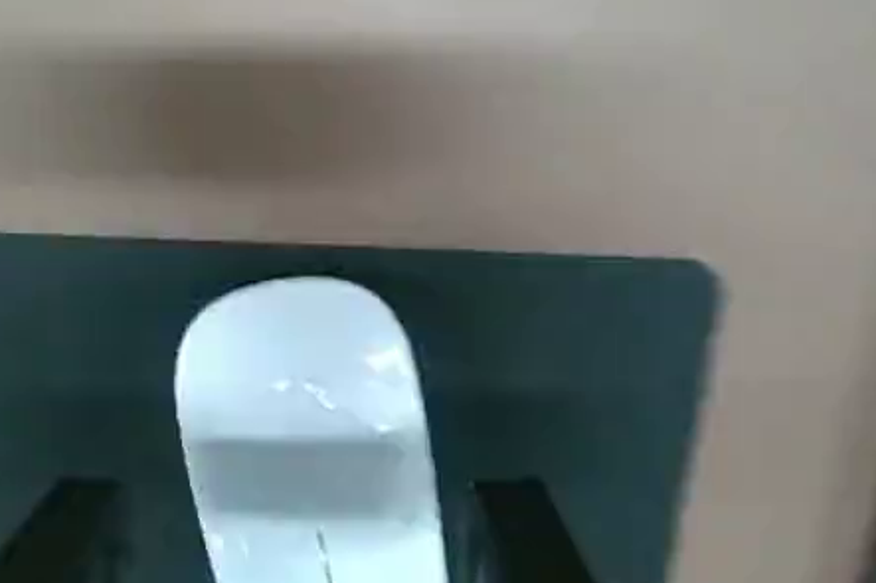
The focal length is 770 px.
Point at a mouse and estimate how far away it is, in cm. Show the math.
Location: (301, 416)
Edge pixels: (192, 493), (430, 450)
Apparent span = sqrt((430 - 192)^2 + (493 - 450)^2) = 242 px
Actual span: about 5.6 cm
Depth = focal length * actual span / apparent span = 770 * 5.6 / 242 = 17.8 cm
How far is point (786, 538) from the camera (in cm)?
21.4
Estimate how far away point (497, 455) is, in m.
0.205
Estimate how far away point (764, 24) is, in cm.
17.6
